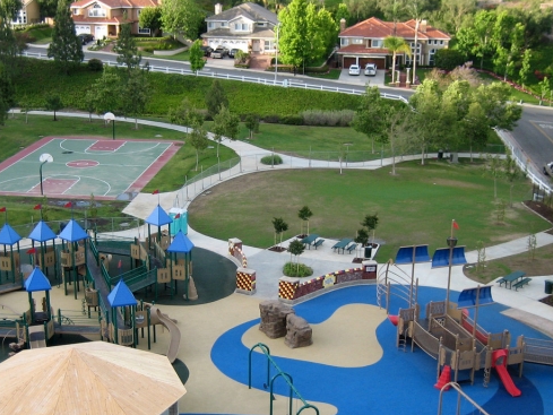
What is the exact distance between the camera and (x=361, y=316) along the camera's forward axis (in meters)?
31.4

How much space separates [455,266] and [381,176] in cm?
1738

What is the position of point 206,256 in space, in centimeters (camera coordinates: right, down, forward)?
(-351, 243, 3770)

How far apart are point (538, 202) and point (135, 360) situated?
106 ft

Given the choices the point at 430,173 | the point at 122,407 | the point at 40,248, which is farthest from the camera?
the point at 430,173

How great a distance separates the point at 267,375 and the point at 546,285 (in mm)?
14776

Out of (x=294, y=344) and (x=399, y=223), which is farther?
(x=399, y=223)

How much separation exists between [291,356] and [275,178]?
25386 mm

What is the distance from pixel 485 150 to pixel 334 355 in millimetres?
39741

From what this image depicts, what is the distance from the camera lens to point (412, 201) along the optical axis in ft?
155

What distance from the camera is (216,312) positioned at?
31146 millimetres

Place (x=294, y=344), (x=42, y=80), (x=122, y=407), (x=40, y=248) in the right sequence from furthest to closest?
(x=42, y=80) > (x=40, y=248) > (x=294, y=344) > (x=122, y=407)

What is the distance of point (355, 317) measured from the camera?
31.2m

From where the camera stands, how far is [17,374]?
844 inches

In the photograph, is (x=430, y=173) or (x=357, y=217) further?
(x=430, y=173)

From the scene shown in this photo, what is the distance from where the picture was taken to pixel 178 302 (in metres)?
32.1

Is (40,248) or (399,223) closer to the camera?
(40,248)

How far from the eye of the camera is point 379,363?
89.8ft

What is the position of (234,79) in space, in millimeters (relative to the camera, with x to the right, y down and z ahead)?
(-4395, -13389, 79349)

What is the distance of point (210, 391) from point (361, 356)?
6.05 meters

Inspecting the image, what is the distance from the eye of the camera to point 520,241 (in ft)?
132

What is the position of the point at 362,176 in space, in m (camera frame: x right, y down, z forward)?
(6.01, -2.14, 53.14)

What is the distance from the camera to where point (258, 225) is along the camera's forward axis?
138 feet
